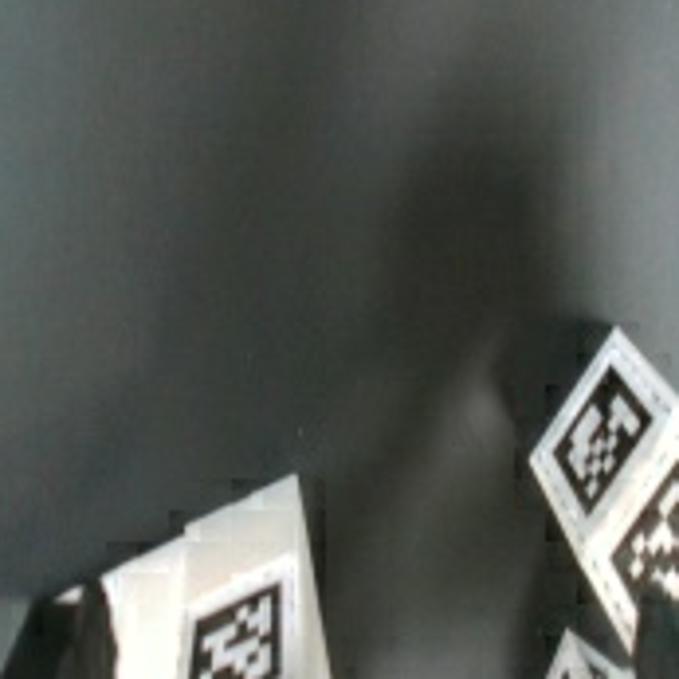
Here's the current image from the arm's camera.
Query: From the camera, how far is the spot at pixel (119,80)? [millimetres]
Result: 141 millimetres.
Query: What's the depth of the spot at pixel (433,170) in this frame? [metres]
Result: 0.153 metres.
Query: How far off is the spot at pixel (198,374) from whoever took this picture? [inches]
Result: 6.2 inches.
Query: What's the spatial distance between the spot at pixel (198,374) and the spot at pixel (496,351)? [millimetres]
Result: 78 millimetres.
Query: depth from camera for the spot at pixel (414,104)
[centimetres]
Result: 15.0 centimetres.
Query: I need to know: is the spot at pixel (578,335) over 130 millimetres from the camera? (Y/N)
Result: Y.
